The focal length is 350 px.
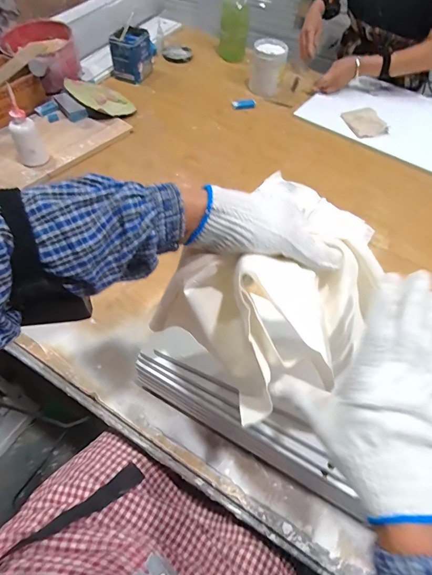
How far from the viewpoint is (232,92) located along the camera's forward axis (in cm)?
108.5

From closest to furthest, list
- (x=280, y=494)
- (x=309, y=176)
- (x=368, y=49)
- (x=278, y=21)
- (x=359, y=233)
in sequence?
1. (x=280, y=494)
2. (x=359, y=233)
3. (x=309, y=176)
4. (x=368, y=49)
5. (x=278, y=21)

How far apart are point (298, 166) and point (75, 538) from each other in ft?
2.86

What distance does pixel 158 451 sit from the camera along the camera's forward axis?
0.51m

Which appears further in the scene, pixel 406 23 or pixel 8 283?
pixel 406 23

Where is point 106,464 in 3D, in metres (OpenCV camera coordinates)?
(-0.164, 0.267, 0.525)

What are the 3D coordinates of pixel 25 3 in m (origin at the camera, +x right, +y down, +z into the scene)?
(-0.621, -0.926, 1.137)

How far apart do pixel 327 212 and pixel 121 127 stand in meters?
0.59

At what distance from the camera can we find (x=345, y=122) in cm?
98.7

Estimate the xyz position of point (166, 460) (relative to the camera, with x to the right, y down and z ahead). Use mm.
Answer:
(-70, 248, 500)

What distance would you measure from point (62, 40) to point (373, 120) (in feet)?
3.13

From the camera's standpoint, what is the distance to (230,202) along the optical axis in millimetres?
290

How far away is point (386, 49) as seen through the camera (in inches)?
41.18

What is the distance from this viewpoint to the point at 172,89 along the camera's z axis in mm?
1087

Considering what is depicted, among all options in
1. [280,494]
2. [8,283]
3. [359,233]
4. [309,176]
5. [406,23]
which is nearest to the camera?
[8,283]

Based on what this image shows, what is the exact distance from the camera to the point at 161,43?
1176 millimetres

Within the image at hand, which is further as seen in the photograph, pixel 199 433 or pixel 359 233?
pixel 359 233

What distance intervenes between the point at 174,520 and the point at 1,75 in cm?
104.1

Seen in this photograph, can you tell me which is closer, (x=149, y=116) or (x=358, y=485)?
(x=358, y=485)

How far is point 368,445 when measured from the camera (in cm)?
24.9

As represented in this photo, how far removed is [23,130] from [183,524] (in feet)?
2.72

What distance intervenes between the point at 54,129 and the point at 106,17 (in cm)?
57.6

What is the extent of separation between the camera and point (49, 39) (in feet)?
3.47
